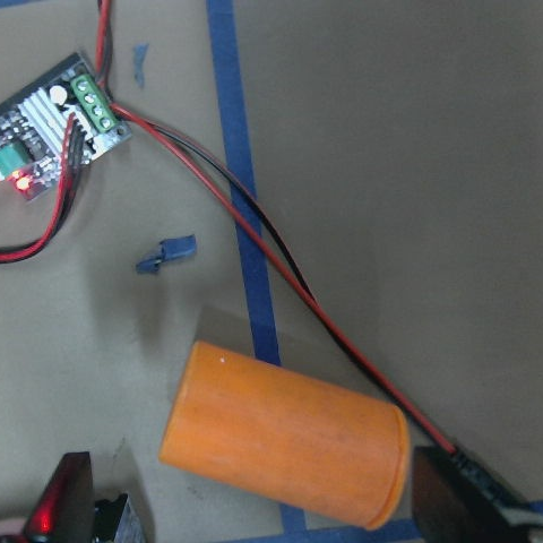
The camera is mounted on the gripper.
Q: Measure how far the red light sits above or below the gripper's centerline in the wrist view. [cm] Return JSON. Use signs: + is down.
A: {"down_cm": -8.8}
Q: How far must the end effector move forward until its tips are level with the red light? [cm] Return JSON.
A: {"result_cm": 5.6}
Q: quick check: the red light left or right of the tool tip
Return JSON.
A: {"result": "left"}
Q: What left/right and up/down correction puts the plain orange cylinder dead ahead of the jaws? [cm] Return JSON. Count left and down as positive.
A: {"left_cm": -1.4, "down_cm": 0.0}
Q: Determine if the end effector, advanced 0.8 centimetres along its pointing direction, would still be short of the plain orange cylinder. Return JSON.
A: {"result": true}
